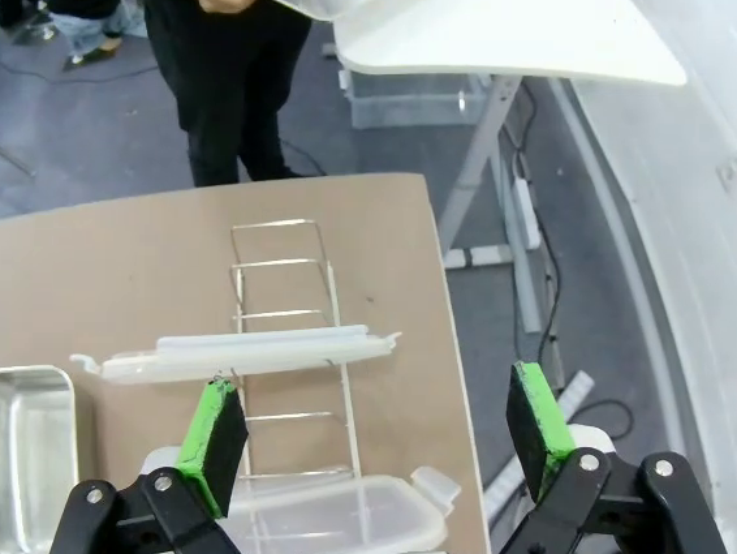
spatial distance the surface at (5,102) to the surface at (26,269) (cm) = 202
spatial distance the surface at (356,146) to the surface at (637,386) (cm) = 123
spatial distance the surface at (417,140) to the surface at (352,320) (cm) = 133
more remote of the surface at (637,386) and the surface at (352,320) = surface at (637,386)
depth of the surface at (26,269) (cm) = 43
